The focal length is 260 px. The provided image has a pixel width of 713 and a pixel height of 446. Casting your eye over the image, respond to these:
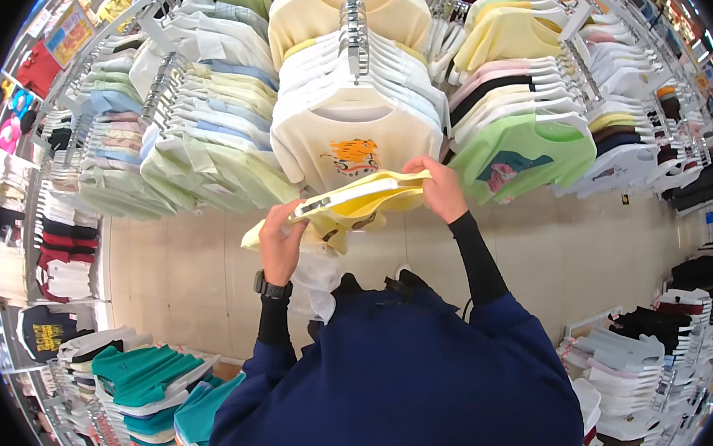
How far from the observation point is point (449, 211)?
0.38 metres

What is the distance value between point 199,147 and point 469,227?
1.981ft

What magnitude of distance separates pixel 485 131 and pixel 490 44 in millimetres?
243

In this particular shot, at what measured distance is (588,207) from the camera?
5.210ft

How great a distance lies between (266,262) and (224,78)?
52.7 centimetres

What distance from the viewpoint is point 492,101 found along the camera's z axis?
528mm

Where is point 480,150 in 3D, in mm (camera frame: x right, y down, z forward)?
(330, -194, 612)

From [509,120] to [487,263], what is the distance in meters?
0.37

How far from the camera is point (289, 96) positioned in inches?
21.26

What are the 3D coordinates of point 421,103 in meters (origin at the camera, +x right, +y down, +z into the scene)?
(0.143, -0.268, 0.517)

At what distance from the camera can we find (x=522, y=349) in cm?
26.8

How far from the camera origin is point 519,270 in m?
1.59

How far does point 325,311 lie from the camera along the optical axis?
562 mm

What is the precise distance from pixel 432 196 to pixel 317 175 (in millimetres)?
512

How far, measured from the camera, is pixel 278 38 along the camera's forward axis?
1.700ft

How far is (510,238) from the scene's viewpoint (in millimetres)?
1517

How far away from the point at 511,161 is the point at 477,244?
1.610ft

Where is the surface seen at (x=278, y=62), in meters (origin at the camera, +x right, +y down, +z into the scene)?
(-0.229, -0.462, 0.613)
